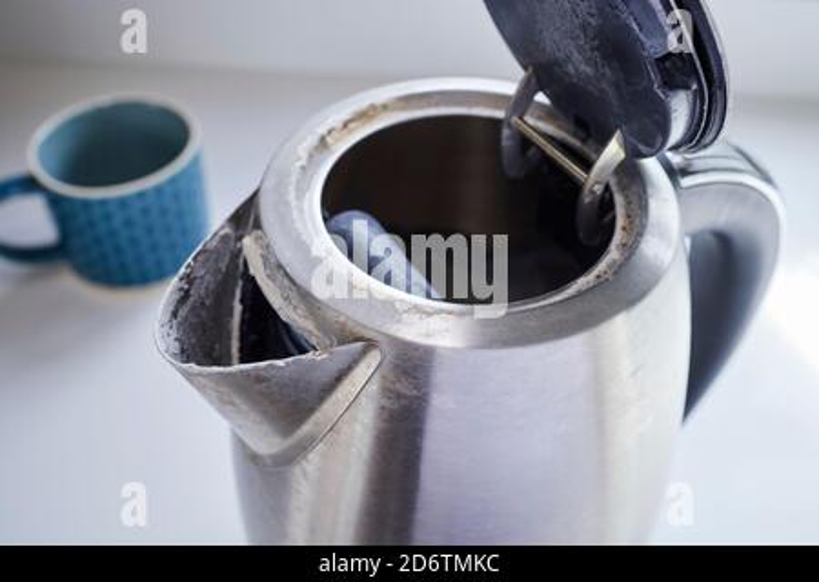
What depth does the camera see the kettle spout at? 473 mm
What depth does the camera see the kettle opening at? 527 mm
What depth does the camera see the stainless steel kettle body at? 419 mm
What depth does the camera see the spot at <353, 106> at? 487 mm
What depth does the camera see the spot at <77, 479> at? 602 mm
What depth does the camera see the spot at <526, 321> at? 423 mm
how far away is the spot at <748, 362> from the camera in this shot 661 mm
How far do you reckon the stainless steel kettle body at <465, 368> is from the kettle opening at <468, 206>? 120 mm
